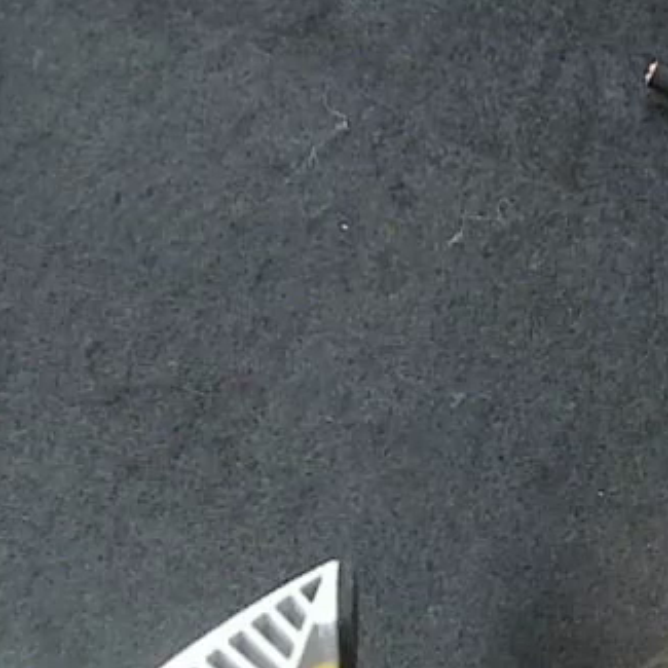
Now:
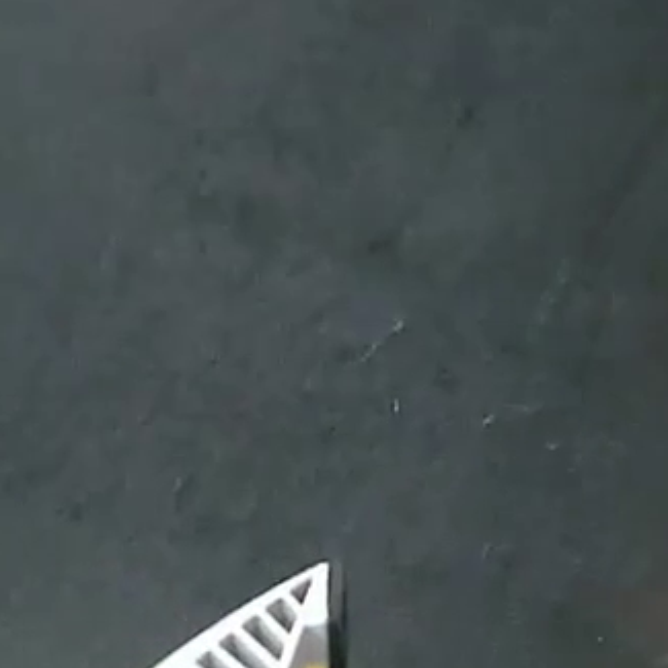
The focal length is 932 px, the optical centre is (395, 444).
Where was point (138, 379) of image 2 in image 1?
[25, 218]
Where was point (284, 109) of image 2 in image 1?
out of view
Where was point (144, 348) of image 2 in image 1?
[29, 178]
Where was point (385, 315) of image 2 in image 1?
[322, 116]
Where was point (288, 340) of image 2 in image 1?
[205, 156]
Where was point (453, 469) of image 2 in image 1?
[417, 303]
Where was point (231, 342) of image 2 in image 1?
[134, 163]
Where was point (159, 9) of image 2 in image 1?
out of view
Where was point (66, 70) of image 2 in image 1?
out of view
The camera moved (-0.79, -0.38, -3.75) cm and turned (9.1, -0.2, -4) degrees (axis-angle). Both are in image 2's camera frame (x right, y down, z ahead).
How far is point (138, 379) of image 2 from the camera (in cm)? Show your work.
Match in image 1: (25, 218)
Lens distortion: small
Corrected for the turn = (25, 218) rotated by (-9.1, 0.2, 4) degrees = (50, 346)
Shift in x = 50 - 138 = -88 px
Pixels from centre = 50 - 395 = -345 px
Depth = (focal length × move right - pixels from centre × move ahead) / shift = (932 × (-0.79) - (-345) × (-3.75)) / (-88) = (-736.28 - 1293.75) / (-88) = -2030.03 / (-88) = 23.1 cm
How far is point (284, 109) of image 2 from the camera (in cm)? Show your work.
Match in image 1: out of view, so can't triangulate
Depth ≈ 26.0 cm
